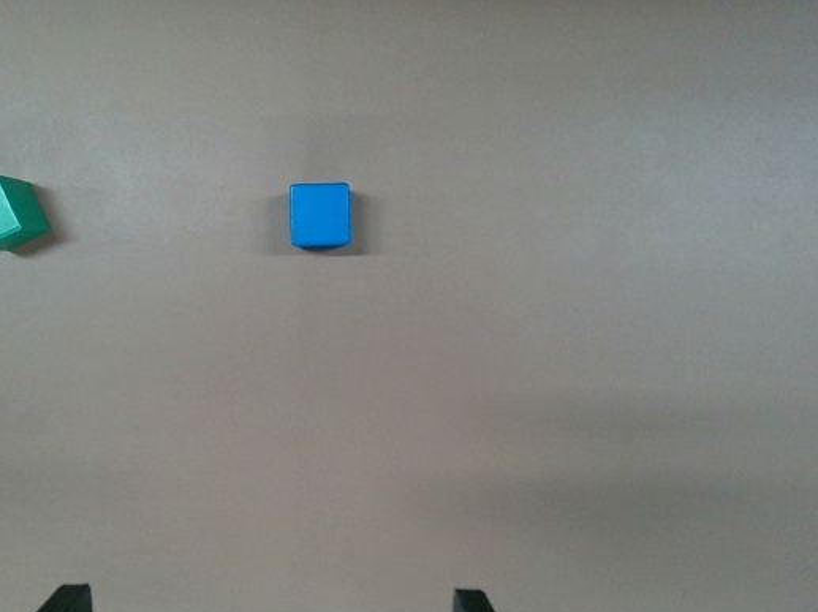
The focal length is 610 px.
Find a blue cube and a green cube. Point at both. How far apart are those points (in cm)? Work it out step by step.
Blue cube: at (318, 204), depth ≈ 49.7 cm
Green cube: at (2, 215), depth ≈ 52.0 cm
Difference in the image plane ≈ 27.1 cm
Depth difference = 52.0 - 49.7 = 2.3 cm
Total distance = sqrt(difference in the image plane^2 + depth difference^2) = sqrt(27.1^2 + 2.3^2) = 27.2 cm
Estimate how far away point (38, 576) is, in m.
0.643
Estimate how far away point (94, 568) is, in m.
0.637
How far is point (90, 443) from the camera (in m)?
0.610
